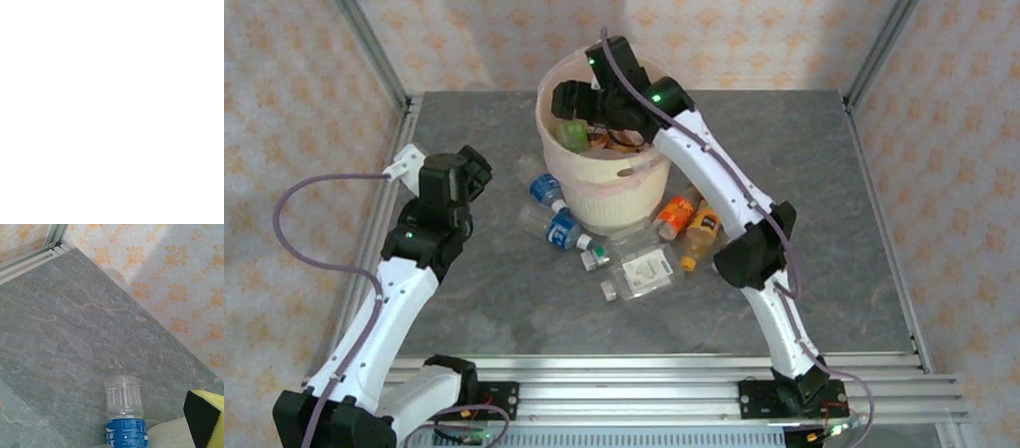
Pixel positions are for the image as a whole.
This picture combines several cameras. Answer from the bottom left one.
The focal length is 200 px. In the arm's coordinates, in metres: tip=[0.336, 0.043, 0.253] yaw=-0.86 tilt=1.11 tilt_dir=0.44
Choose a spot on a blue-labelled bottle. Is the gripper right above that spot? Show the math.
Blue-labelled bottle: pixel (125, 420)
Going straight down, the gripper lands at: (7, 440)
Error right in the image ≈ 0.160 m
Error up in the image ≈ 0.028 m
Image right, in the arm's axes = (cos(yaw), sin(yaw)) = (cos(-0.86), sin(-0.86)) = (0.652, -0.758)
Image up, in the arm's axes = (-sin(yaw), cos(yaw)) = (0.758, 0.652)
Move = error right * image right + error up * image up = 0.160 * (0.652, -0.758) + 0.028 * (0.758, 0.652) = (0.126, -0.103) m
New position = tip + move = (0.336, 0.043) + (0.126, -0.103) = (0.462, -0.060) m
Length of the move = sqrt(0.126^2 + (-0.103)^2) = 0.163 m
Lined up (within 0.02 m)? 0.163 >= 0.02, so no
